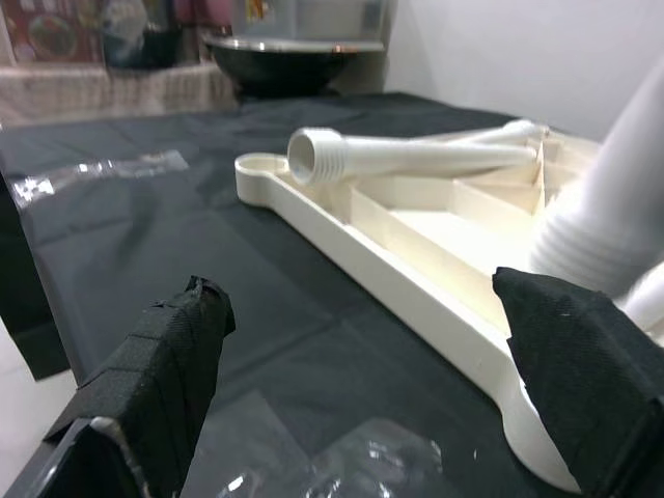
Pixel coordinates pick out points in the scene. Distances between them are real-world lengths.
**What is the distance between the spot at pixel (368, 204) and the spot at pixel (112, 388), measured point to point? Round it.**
13 inches.

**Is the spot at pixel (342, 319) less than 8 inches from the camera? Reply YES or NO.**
NO.

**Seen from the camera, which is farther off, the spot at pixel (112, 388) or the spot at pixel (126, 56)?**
The spot at pixel (126, 56).

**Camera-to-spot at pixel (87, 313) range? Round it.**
10 inches.

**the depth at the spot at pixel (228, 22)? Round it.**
40 inches.

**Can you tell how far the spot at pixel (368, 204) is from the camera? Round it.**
15 inches.

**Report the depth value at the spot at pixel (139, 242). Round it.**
13 inches.

